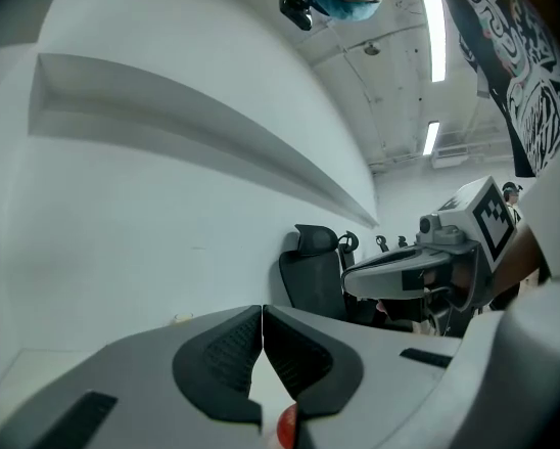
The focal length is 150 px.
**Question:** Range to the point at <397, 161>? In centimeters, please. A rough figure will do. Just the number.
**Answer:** 338

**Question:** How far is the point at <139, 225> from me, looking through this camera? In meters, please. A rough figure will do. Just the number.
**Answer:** 0.33

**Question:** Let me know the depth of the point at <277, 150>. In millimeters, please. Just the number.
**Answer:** 714

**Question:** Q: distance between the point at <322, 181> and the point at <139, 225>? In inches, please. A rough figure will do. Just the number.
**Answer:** 43

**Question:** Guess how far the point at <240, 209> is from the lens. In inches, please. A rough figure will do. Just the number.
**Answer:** 25

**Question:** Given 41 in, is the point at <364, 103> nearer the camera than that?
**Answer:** no

